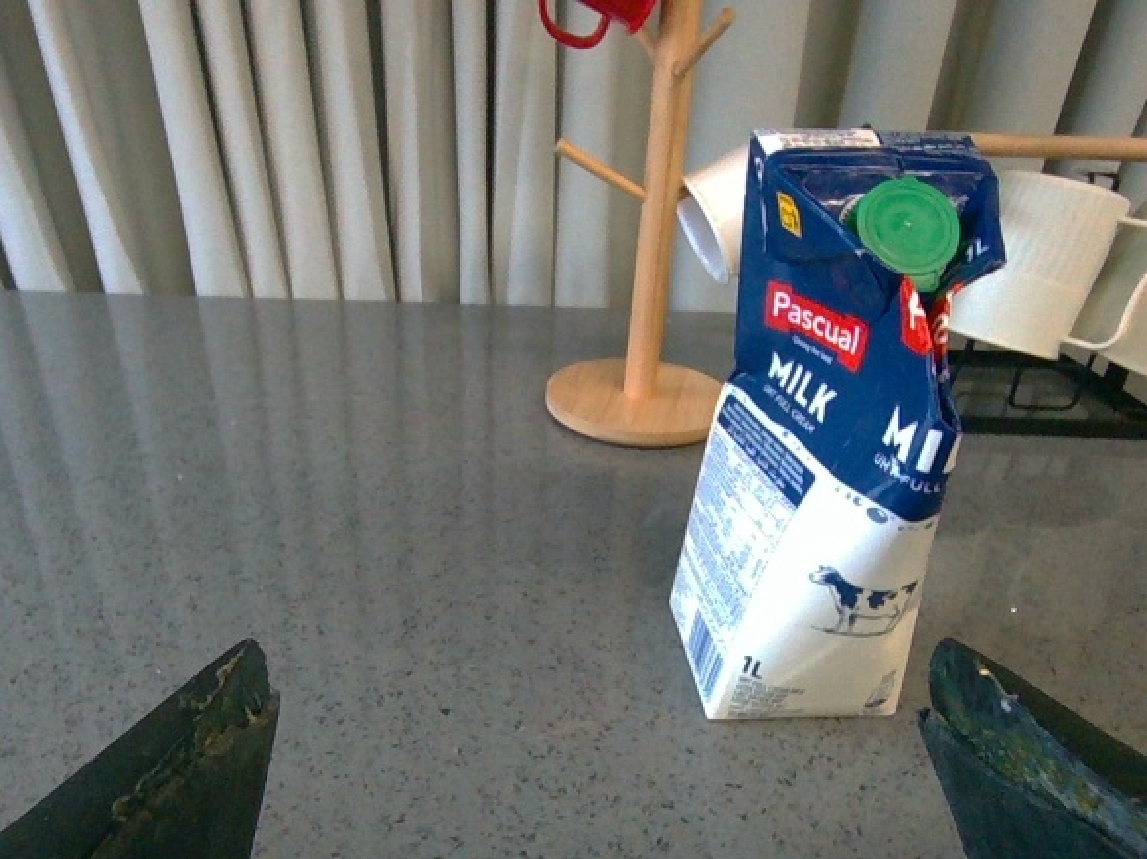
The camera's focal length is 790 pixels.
Q: I'd like to know which is nearer the camera: the green cap or the wooden stand @ (636, 399).
A: The green cap.
Q: Tell me the distance from the camera to the cup @ (1057, 218). (Unit: centimetres) No need to be exact.
A: Roughly 45 cm.
Q: How wide is the green cap from the gripper's point of view, in centimetres? No need to be exact.
A: Roughly 3 cm.
